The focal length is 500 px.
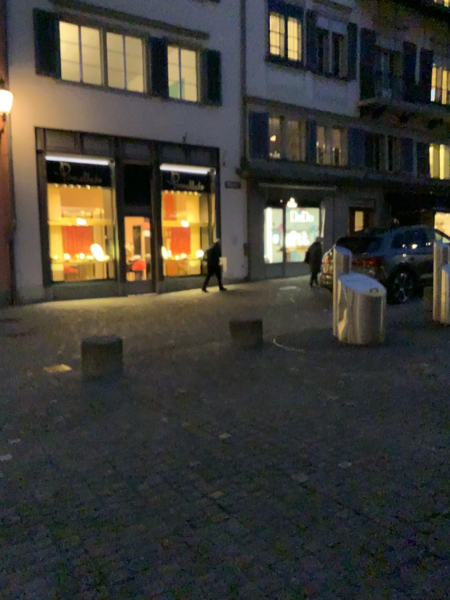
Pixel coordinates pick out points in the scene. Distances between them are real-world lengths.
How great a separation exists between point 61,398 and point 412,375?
3427 millimetres

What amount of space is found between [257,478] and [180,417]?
131 cm

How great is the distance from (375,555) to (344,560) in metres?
0.14

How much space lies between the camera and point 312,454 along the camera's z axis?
325 centimetres

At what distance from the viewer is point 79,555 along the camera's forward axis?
7.43ft

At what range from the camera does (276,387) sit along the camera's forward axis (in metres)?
4.86

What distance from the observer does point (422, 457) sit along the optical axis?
3.09 meters

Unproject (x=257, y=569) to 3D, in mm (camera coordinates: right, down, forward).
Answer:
(142, 1161, 2111)

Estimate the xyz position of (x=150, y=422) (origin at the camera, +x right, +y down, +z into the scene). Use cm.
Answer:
(-60, 104, 407)

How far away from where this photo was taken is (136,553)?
7.42 ft

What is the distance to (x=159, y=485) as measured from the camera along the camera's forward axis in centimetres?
292

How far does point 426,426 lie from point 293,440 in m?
0.97

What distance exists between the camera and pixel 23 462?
132 inches

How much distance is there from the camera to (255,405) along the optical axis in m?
4.35

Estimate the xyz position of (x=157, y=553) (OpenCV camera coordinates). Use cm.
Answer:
(-30, 117, 225)

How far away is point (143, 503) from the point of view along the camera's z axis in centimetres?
271
